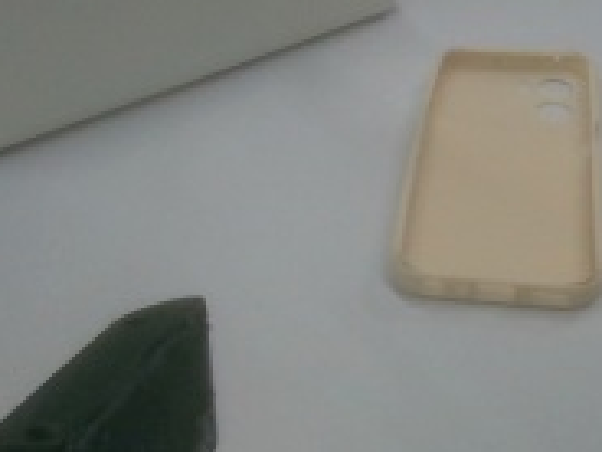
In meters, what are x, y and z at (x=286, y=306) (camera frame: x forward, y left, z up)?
(0.270, 0.005, -0.030)

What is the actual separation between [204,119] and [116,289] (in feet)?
0.371

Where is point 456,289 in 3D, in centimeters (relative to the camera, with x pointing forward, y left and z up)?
(25.9, -5.8, -2.4)

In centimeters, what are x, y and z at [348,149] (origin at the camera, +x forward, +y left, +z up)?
(33.7, -2.3, 3.5)

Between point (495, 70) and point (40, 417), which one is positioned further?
point (495, 70)

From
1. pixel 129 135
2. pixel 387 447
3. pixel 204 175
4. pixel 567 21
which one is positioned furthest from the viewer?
pixel 567 21

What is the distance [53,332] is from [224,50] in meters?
0.178

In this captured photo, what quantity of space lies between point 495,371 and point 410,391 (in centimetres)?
3.0

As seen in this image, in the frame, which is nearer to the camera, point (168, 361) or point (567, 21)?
point (168, 361)

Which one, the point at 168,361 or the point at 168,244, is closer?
the point at 168,361

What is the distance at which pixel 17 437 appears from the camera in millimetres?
67

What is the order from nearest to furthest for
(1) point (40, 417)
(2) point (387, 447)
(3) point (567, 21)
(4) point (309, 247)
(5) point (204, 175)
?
(1) point (40, 417) < (2) point (387, 447) < (4) point (309, 247) < (5) point (204, 175) < (3) point (567, 21)

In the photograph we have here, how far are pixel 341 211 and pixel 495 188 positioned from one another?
0.221 feet

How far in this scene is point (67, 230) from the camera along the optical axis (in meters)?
0.319

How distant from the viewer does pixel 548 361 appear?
0.234 m

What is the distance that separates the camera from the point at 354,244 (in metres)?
0.290

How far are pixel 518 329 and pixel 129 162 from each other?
0.648ft

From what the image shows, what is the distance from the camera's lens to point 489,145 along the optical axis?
32.6cm

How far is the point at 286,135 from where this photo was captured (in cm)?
35.1

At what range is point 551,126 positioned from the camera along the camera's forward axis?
33.2 cm

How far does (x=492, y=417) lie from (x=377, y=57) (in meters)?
0.232

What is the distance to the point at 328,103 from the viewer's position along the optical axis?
1.206 feet

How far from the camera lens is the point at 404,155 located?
330 mm
